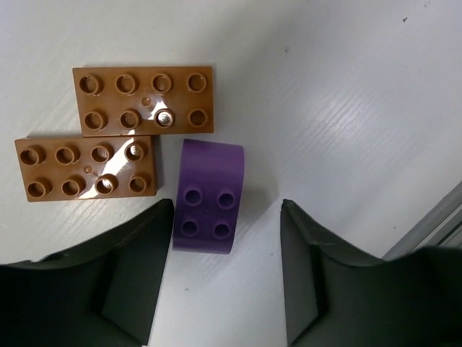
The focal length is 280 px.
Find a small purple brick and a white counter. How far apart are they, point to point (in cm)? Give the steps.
Small purple brick: pixel (209, 196), depth ≈ 13.5 cm
White counter: pixel (346, 87), depth ≈ 15.0 cm
Difference in the image plane ≈ 9.2 cm
Depth difference = 15.0 − 13.5 = 1.5 cm
Straight-line distance = √(difference in the image plane² + depth difference²) = √(9.2² + 1.5²) = 9.3 cm
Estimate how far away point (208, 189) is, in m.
0.134
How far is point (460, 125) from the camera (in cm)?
16.5
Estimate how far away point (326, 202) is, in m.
0.168
